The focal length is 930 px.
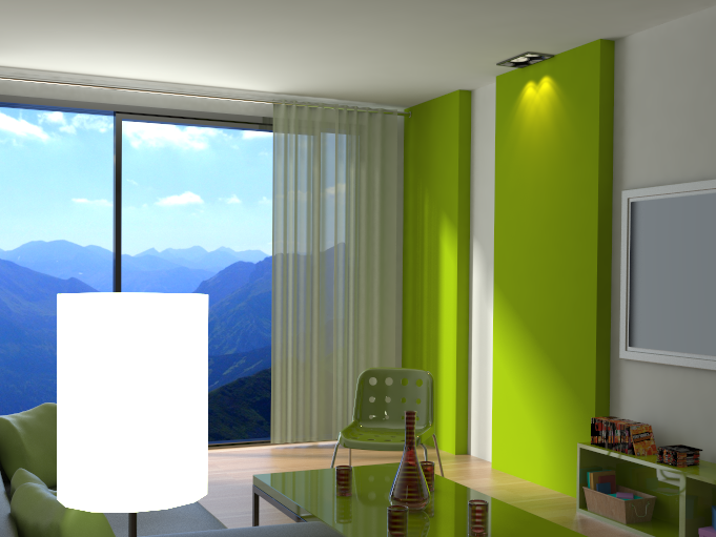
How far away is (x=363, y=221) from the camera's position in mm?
7253

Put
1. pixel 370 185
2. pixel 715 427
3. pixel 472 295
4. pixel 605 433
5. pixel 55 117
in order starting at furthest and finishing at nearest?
1. pixel 55 117
2. pixel 370 185
3. pixel 472 295
4. pixel 605 433
5. pixel 715 427

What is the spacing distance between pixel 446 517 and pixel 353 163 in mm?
4043

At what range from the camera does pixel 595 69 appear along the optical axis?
5.28 metres

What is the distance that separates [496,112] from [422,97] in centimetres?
93

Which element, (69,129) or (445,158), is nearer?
(445,158)

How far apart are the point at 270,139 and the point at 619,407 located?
28.6ft

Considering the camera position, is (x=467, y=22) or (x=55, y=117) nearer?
(x=467, y=22)

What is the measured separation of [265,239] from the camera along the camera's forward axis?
13.0m

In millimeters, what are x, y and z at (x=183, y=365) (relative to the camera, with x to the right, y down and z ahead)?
(-328, 182, 1756)

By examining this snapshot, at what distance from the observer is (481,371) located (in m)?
6.58

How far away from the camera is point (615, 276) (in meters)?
5.25

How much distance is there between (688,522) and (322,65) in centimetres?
351

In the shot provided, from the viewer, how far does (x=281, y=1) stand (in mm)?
4647

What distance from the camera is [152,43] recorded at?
5526 millimetres

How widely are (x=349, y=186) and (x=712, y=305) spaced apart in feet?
11.0

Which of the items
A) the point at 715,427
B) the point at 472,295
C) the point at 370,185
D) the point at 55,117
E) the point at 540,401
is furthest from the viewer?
the point at 55,117

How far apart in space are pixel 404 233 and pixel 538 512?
3.00m

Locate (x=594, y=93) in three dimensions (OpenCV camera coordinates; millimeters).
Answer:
(1343, -996, 5289)

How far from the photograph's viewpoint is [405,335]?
7.46 m

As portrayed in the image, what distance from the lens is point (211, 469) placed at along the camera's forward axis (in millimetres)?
6164

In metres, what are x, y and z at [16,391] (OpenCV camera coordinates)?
(-4.43, 1.60, 12.18)

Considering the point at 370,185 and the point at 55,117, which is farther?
the point at 55,117
